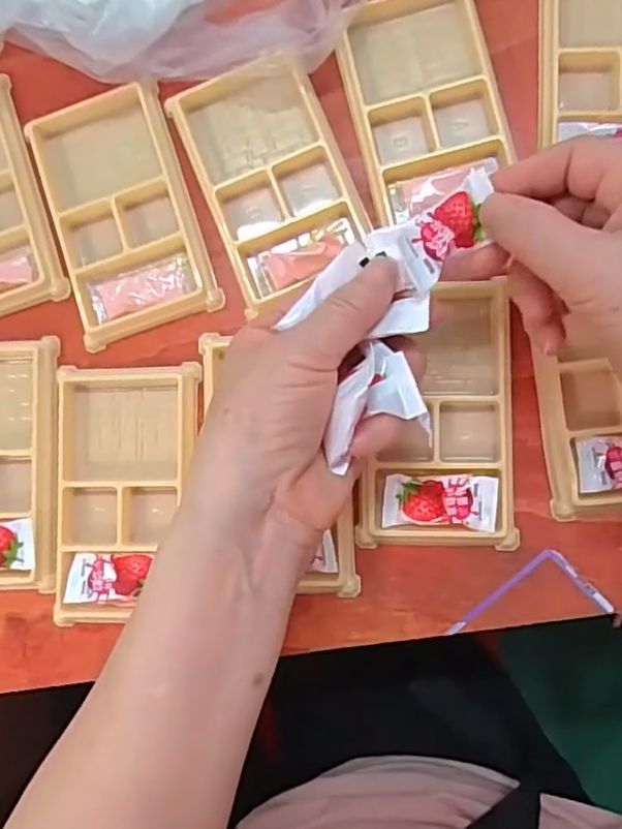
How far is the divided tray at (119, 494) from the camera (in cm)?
34.2
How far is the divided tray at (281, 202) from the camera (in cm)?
34.6
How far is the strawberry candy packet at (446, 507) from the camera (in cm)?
32.1
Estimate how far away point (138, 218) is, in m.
0.349
